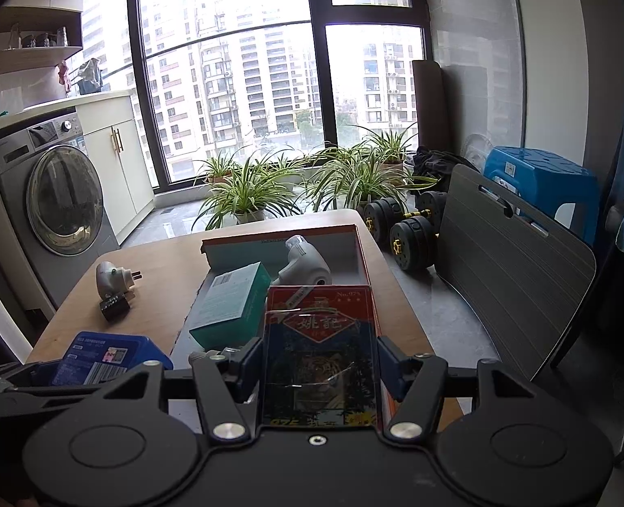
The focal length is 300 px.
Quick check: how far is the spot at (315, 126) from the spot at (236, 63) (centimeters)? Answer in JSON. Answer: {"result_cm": 68.2}
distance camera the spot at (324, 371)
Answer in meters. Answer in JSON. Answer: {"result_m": 0.119}
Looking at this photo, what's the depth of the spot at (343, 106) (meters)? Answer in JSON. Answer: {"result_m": 1.786}
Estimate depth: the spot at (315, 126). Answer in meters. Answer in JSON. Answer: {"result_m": 1.858}
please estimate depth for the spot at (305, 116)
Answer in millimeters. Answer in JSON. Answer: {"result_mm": 1821}
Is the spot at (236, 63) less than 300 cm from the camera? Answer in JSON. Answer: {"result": true}
